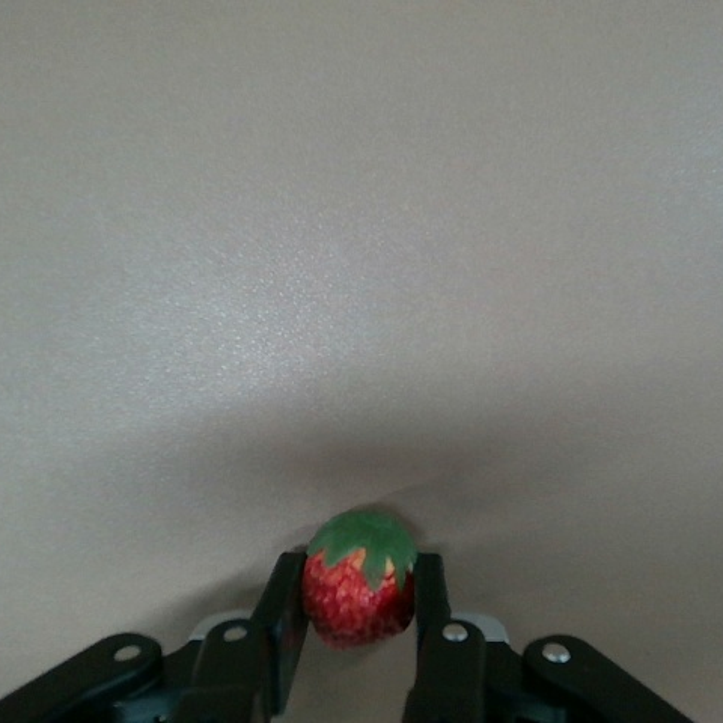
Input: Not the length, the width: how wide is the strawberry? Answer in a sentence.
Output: It measures about 26 mm.
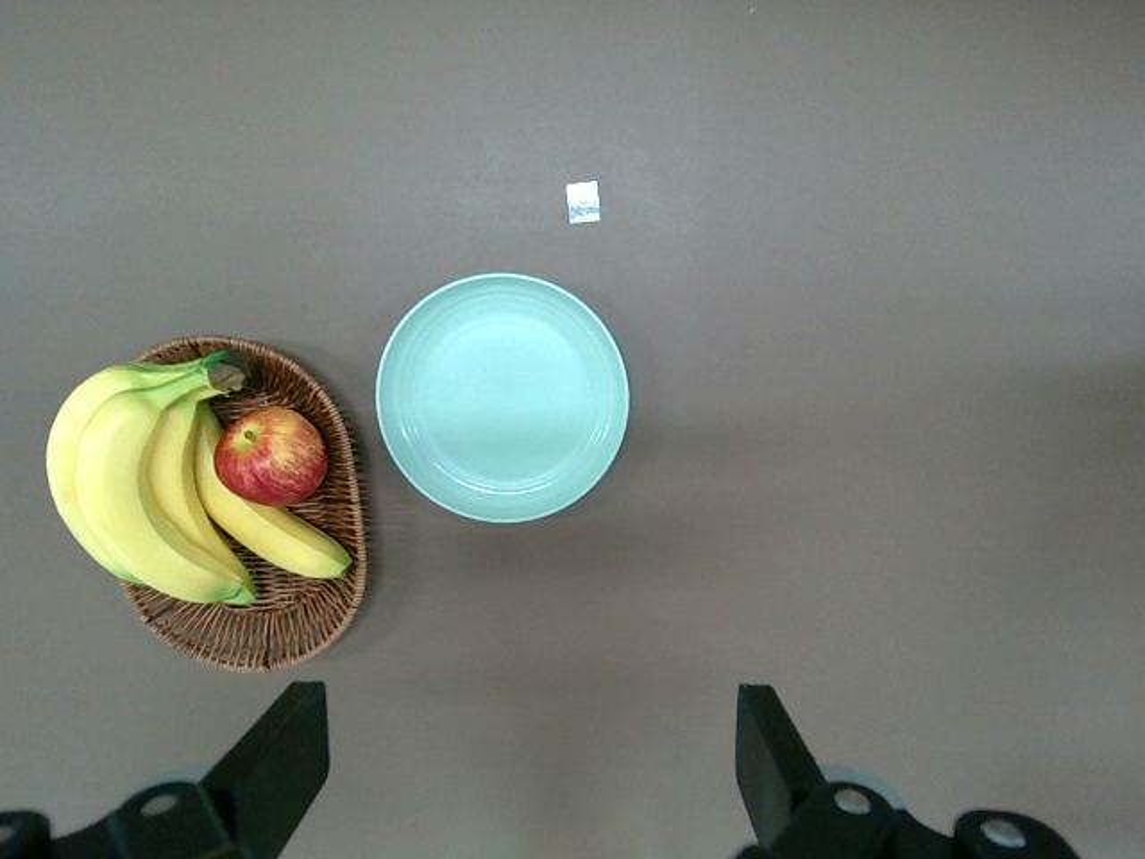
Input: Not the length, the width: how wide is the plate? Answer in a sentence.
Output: It measures about 200 mm.
